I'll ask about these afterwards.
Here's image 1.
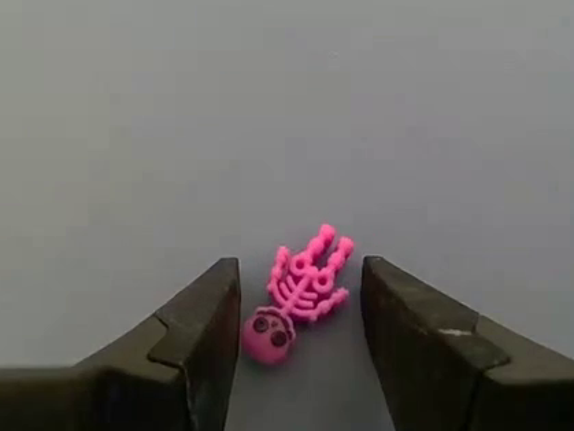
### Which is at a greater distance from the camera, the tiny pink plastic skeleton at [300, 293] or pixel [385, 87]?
pixel [385, 87]

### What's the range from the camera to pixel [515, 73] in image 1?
about 5.5 in

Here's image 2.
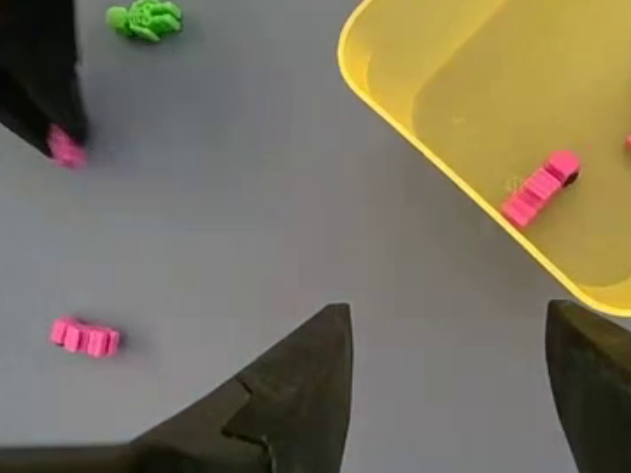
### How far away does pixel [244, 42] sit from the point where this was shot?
about 10.6 in

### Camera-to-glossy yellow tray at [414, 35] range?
about 8.1 in

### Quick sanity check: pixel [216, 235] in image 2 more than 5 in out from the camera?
yes

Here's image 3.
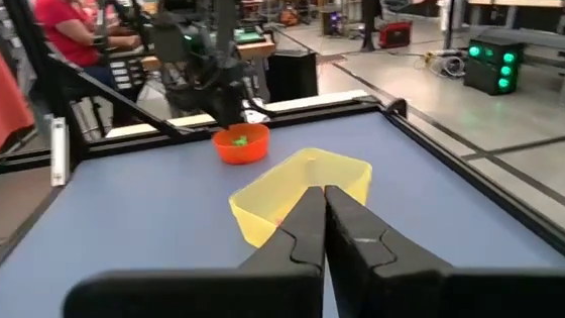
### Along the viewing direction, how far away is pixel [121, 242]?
about 19.2 in

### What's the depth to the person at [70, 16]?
about 77.6 in

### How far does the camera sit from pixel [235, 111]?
about 26.7 in

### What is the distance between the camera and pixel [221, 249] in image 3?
about 17.8 in

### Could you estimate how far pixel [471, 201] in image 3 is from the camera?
about 19.1 in

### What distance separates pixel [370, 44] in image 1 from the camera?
about 5.6 in

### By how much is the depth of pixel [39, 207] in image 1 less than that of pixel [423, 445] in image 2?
3.9 in

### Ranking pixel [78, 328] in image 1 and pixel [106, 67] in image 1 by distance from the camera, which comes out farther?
pixel [106, 67] in image 1

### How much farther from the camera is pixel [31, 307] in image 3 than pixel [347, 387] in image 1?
11.7 in

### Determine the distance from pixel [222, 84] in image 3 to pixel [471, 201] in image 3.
about 18.4 in

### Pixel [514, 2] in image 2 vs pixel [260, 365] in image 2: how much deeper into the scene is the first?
about 5.7 in

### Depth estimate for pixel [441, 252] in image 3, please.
about 15.9 in

